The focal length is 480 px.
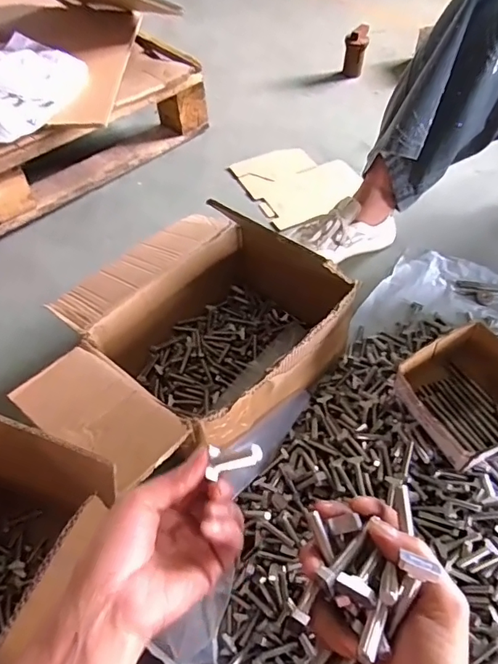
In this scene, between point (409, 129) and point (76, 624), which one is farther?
point (409, 129)

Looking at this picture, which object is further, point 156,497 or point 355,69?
point 355,69

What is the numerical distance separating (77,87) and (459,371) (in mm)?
931

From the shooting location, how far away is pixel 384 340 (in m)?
0.864

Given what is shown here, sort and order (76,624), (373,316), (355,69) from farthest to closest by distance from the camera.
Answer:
1. (355,69)
2. (373,316)
3. (76,624)

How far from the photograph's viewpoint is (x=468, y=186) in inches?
43.24

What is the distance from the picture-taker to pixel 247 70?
1.470m

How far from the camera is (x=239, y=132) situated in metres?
1.304

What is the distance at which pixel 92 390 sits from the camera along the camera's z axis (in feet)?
2.023

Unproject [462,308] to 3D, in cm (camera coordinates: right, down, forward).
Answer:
(40.8, -4.4, 92.1)

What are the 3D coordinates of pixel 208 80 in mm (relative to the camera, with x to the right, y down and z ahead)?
(-121, -743, 1423)

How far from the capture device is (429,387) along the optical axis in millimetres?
685

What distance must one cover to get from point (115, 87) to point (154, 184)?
0.221 meters

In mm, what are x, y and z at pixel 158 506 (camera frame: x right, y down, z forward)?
(-56, 108, 299)

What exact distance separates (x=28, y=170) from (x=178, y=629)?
99.0cm

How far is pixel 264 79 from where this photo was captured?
144.6 cm

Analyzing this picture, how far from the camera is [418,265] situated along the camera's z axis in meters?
0.975

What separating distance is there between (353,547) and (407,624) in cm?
4.7

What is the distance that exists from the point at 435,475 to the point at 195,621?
35.7 cm

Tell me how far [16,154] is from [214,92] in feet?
2.198

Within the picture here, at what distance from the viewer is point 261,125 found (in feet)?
4.367

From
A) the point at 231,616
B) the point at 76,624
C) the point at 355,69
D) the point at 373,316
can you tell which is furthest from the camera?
the point at 355,69

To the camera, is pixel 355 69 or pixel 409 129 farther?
pixel 355 69
